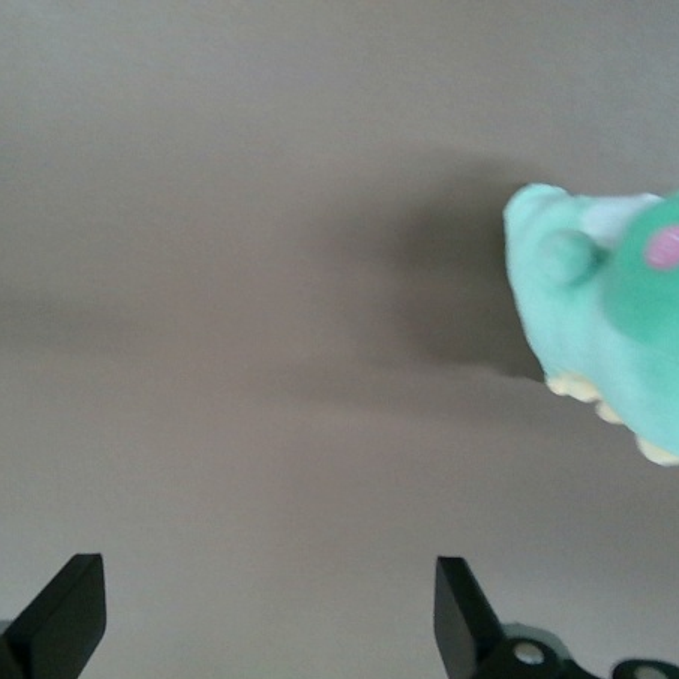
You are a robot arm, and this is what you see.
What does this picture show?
A teal plush toy with a pink spot sits at the right edge of a plain grey surface, with two black gripper fingers at the bottom.
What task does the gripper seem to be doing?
Possibly reaching for a soft toy
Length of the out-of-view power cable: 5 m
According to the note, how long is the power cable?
The power cable is 5 m long.
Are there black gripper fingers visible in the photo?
Yes, two black gripper fingers are visible.
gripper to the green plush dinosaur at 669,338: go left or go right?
right
